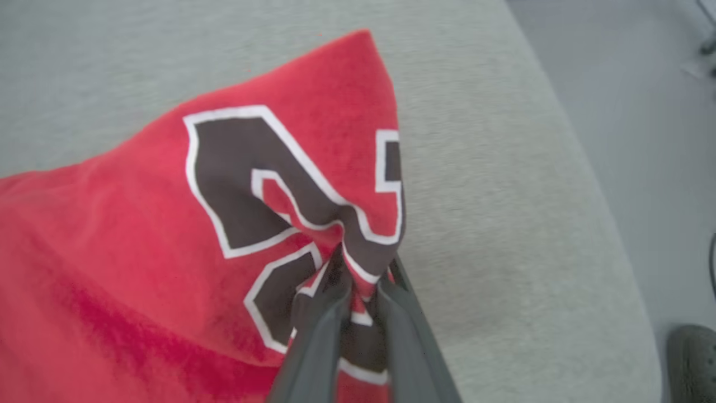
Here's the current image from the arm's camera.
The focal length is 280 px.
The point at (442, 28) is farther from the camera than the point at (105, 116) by 4.7 cm.
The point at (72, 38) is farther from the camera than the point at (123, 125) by 3.0 cm.
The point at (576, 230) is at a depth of 18.0 cm.
